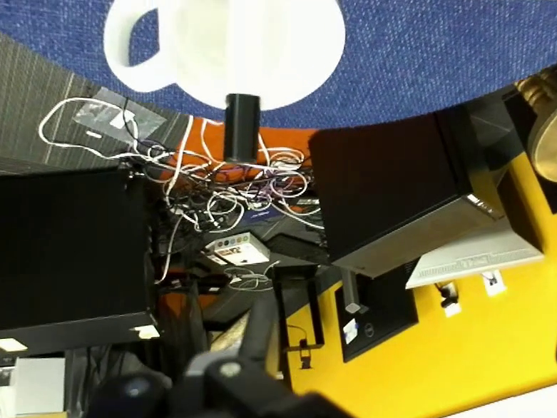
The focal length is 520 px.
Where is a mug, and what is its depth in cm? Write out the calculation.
Pixel: (300, 49)
Endpoints: (105, 55), (341, 55)
Apparent span = 341 - 105 = 236 px
True span ≈ 12.5 cm
Depth = focal length × true span / apparent span = 520 × 12.5 / 236 = 27.5 cm
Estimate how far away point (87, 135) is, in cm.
157.0
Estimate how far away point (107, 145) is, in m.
1.624
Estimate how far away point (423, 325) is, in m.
2.229
